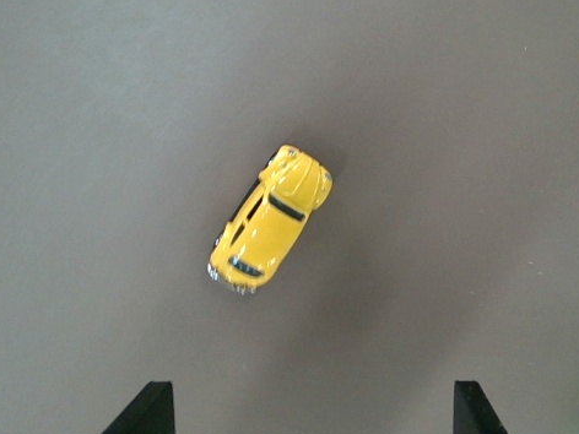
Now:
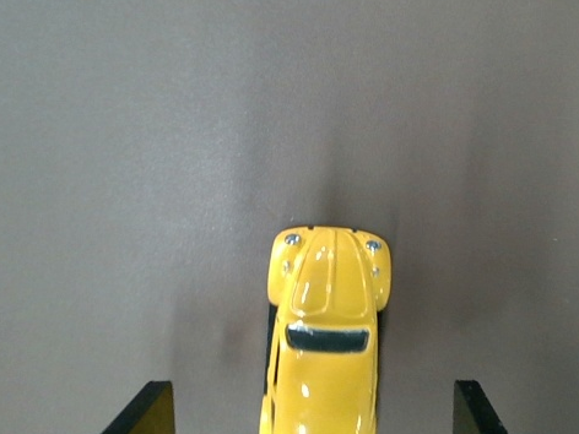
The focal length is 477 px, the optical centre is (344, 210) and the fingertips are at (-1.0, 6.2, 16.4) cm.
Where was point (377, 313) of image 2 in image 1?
[312, 209]
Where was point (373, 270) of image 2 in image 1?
[321, 188]
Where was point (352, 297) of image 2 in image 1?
[306, 195]
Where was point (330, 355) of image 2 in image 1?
[284, 216]
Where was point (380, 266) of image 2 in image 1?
[325, 188]
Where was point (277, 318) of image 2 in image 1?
[263, 185]
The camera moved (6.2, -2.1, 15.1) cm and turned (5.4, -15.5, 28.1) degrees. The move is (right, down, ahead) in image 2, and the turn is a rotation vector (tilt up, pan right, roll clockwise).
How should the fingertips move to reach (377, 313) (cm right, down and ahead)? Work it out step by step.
Match in image 1: (312, 209)
Lens distortion: small
Corrected for the turn = (312, 209) rotated by (-5.4, 15.5, -28.1) degrees = (452, 237)
Parallax in y = 237 - 313 = -76 px
Pixels from centre = 237 - 210 = 27 px
Depth = (focal length * move down - pixels from centre * move ahead) / parallax = (477 * (-2.1) - 27 * 15.1) / (-76) = (-1001.7 - 407.7) / (-76) = -1409.4 / (-76) = 18.5 cm
Right of the camera = (x - centre x) * depth / focal length = (377 - 344) * 18.5 / 477 = 1.3 cm
Down from the camera = (y - centre y) * depth / focal length = (313 - 210) * 18.5 / 477 = 4.0 cm
From the fingertips = (right, down, depth) - fingertips = (1.3, 4.0, 18.5) - (-1.0, 6.2, 16.4) = (2.3, -2.2, 2.1) cm
If I closed now, would that point be between the fingertips? no
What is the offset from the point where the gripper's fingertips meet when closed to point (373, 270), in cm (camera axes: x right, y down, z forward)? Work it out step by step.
Match in image 1: (321, 188)
Lens distortion: small
Corrected for the turn = (321, 188) rotated by (-5.4, 15.5, -28.1) degrees = (450, 213)
Parallax in x = 450 - 373 = 77 px
Pixels from centre = 450 - 344 = 106 px
Depth = (focal length * move right - pixels from centre * move ahead) / parallax = (477 * 6.2 - 106 * 15.1) / 77 = (2957.4 - 1600.6) / 77 = 1356.8 / 77 = 17.6 cm
Right of the camera = (x - centre x) * depth / focal length = (373 - 344) * 17.6 / 477 = 1.1 cm
Down from the camera = (y - centre y) * depth / focal length = (270 - 210) * 17.6 / 477 = 2.2 cm
From the fingertips = (right, down, depth) - fingertips = (1.1, 2.2, 17.6) - (-1.0, 6.2, 16.4) = (2.1, -4.0, 1.2) cm
If I closed now, would that point be between the fingertips? no
